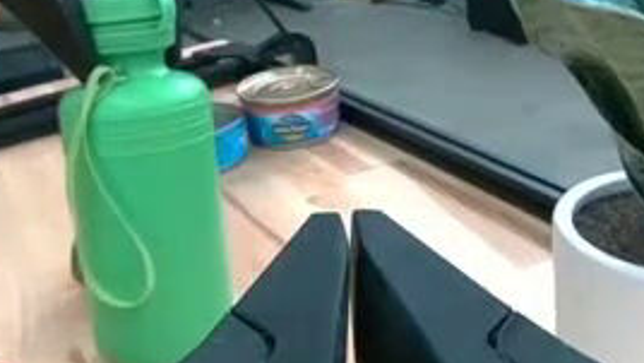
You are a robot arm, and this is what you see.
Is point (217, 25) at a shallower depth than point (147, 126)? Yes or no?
no
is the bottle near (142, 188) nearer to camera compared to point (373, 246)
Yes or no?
no
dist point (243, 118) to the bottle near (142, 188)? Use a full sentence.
Measured in 3D, the distance from point (243, 118) to the bottle near (142, 188) is 28.4 cm.
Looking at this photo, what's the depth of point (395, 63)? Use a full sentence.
Point (395, 63) is at a depth of 369.0 cm.
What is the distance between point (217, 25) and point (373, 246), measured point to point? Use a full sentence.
The 3D distance between point (217, 25) and point (373, 246) comes to 465.4 cm.
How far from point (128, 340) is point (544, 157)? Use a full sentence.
The direct distance between point (544, 157) and point (128, 340) works out to 234.7 cm.
